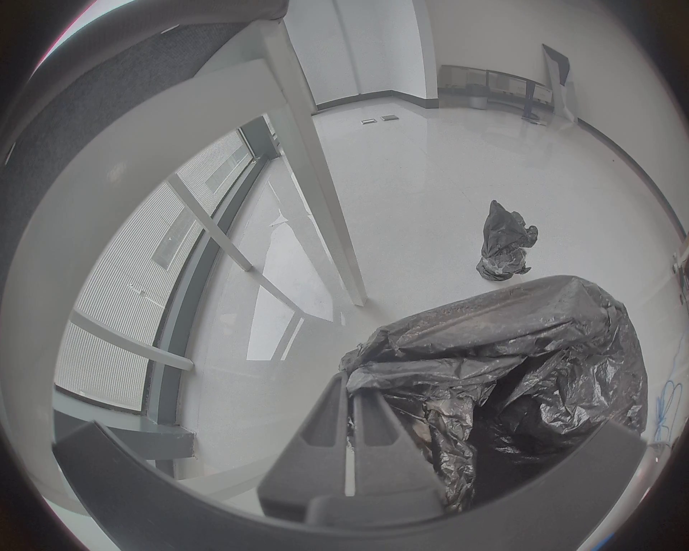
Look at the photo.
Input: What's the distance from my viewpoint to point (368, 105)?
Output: About 1611 millimeters
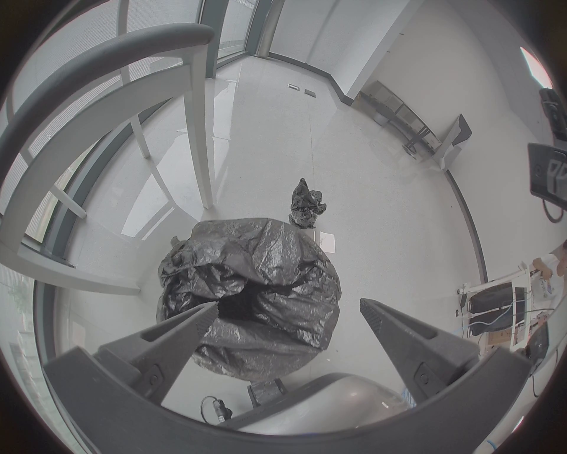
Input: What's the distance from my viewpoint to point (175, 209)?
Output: About 417 millimeters
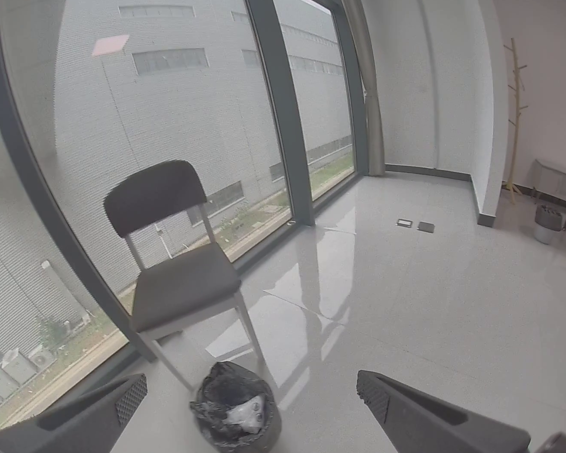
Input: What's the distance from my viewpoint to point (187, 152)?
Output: About 1063 millimeters
